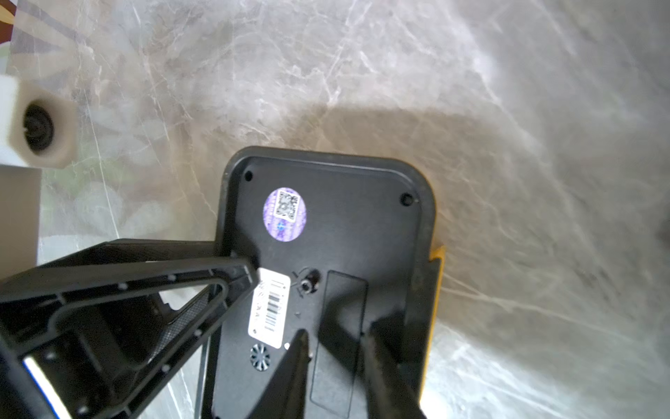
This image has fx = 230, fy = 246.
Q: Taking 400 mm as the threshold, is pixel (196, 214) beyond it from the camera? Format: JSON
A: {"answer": false}
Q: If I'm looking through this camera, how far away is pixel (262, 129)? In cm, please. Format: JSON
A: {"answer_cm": 15.8}
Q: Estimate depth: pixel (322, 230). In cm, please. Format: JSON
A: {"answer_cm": 10.0}
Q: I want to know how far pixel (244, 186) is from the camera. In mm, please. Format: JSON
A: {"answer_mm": 116}
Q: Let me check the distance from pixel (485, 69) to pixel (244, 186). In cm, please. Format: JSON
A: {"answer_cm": 12.7}
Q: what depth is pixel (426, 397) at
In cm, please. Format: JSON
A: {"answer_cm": 12.0}
